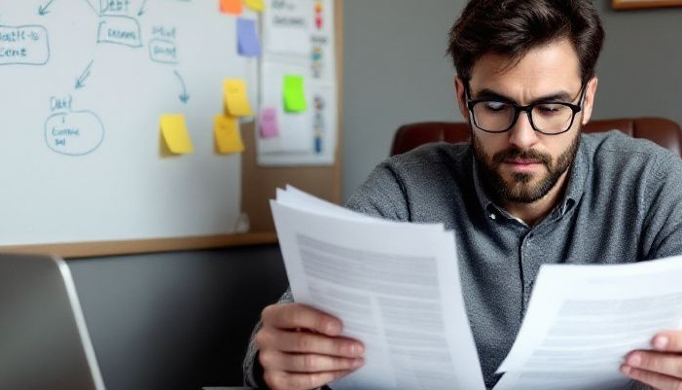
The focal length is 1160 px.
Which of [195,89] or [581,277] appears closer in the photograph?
[581,277]

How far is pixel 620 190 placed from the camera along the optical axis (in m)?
1.79

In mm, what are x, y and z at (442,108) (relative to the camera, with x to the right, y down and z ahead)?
(279, -239, 3193)

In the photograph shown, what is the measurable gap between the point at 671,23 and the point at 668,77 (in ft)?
0.45

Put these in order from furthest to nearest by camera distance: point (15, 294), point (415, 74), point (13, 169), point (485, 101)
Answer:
1. point (415, 74)
2. point (13, 169)
3. point (485, 101)
4. point (15, 294)

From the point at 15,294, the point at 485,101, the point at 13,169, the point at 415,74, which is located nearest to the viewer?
the point at 15,294

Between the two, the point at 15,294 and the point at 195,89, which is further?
the point at 195,89

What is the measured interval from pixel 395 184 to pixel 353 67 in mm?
1068

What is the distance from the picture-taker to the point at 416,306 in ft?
4.07

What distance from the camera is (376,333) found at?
129 cm

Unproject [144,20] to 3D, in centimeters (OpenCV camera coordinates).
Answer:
(-39, -35, 237)

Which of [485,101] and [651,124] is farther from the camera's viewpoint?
[651,124]

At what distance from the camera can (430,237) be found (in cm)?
117

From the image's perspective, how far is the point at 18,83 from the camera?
2150 millimetres

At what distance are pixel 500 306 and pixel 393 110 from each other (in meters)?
1.32

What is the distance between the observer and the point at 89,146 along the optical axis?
2.28m

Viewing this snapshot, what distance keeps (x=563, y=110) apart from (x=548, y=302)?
1.86 feet

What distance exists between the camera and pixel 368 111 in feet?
9.71

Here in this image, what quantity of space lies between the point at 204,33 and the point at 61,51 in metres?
0.37

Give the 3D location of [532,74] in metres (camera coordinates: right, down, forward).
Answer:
(0.28, -0.18, 1.68)

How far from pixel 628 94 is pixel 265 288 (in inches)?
42.0

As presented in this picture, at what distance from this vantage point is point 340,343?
4.33 feet

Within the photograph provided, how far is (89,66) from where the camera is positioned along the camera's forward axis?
2.27 metres
